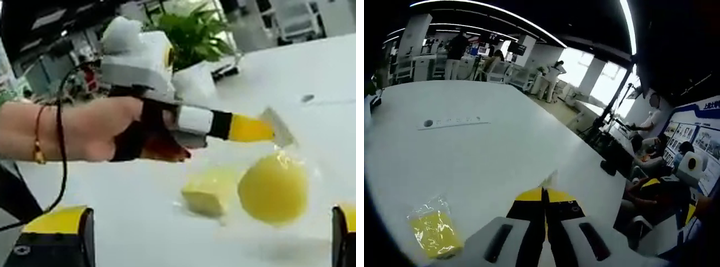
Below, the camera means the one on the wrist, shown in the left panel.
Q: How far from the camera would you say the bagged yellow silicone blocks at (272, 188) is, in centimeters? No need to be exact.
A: 27 centimeters
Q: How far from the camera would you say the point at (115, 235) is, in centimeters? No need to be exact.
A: 49 centimeters
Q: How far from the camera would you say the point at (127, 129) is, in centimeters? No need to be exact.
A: 28 centimeters
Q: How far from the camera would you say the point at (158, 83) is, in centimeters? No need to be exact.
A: 28 centimeters
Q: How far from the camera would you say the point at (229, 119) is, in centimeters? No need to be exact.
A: 26 centimeters
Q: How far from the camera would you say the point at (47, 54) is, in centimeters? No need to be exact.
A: 581 centimeters
